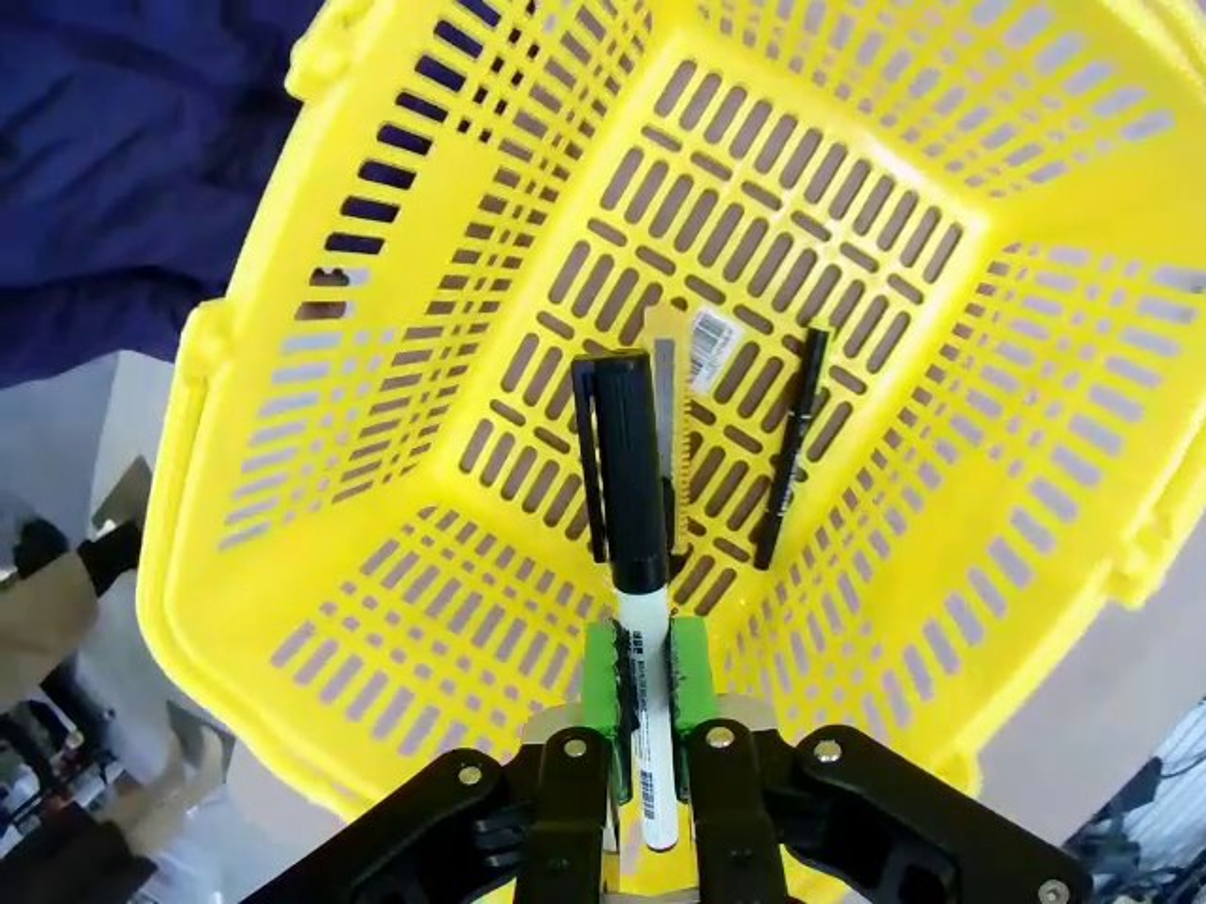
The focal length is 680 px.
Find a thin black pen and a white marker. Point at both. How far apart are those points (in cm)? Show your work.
Thin black pen: at (788, 454), depth ≈ 33.0 cm
White marker: at (634, 564), depth ≈ 13.4 cm
Difference in the image plane ≈ 8.9 cm
Depth difference = 33.0 − 13.4 = 19.6 cm
Distance = √(difference in the image plane² + depth difference²) = √(8.9² + 19.6²) = 21.5 cm
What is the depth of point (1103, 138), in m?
0.164
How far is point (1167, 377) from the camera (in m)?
0.151
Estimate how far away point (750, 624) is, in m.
0.356
